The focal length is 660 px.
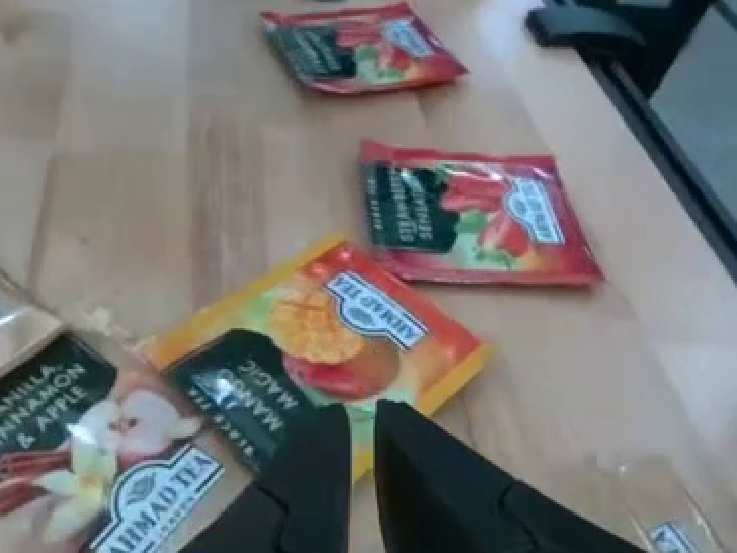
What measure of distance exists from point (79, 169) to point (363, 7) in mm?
173

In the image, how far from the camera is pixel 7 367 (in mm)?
152

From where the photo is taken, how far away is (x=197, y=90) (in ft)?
0.834

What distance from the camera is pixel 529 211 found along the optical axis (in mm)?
232

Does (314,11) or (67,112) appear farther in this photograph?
(314,11)

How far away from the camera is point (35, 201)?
199 millimetres

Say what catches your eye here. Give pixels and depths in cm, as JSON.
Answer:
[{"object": "red sachet", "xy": [472, 217], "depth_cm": 22.5}]

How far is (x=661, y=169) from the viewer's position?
276 millimetres

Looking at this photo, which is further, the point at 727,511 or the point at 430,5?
the point at 430,5

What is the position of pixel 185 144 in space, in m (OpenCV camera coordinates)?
(-0.066, -0.047, 0.231)

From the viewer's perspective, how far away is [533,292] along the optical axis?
21.4cm

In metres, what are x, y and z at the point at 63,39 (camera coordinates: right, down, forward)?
(-0.126, -0.098, 0.261)

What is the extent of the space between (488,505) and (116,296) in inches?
5.56

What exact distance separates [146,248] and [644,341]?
0.509 ft

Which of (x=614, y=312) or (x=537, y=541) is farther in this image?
(x=614, y=312)

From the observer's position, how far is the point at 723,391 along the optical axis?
7.94 inches

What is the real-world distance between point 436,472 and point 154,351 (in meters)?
0.112

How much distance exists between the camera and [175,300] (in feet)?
0.604
